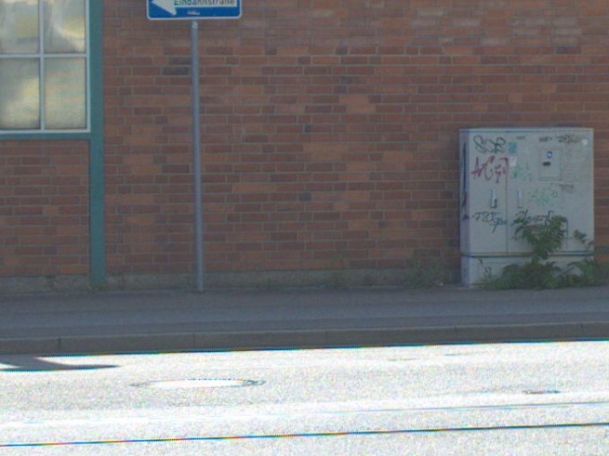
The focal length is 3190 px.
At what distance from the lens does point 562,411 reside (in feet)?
49.8

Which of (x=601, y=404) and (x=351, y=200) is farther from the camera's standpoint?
(x=351, y=200)

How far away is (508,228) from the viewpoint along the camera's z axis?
2752cm

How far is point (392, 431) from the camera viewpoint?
1407 cm

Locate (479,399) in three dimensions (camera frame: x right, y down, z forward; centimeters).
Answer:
(86, 84, 1575)

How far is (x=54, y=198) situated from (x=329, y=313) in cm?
410

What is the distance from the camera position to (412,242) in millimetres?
27838

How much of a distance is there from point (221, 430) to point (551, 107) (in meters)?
14.1

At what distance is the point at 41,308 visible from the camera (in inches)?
963

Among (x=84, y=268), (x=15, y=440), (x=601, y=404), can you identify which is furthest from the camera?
(x=84, y=268)

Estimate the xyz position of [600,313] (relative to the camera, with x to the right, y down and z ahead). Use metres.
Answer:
(2.26, 0.65, 24.29)

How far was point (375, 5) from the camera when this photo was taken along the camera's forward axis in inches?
1090

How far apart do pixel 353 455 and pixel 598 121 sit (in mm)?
14745

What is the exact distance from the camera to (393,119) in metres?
27.8

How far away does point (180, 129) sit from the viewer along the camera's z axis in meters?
27.5

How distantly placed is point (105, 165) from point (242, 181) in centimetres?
119

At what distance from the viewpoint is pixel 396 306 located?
24701 mm

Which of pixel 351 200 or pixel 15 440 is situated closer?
pixel 15 440

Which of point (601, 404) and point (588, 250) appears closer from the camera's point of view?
point (601, 404)

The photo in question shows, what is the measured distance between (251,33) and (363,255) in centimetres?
215

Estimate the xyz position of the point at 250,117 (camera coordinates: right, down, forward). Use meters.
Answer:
(-0.47, -0.95, 27.53)

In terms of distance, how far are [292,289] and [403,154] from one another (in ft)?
7.62

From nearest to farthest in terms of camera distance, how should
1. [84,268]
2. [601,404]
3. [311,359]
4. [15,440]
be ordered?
[15,440] → [601,404] → [311,359] → [84,268]
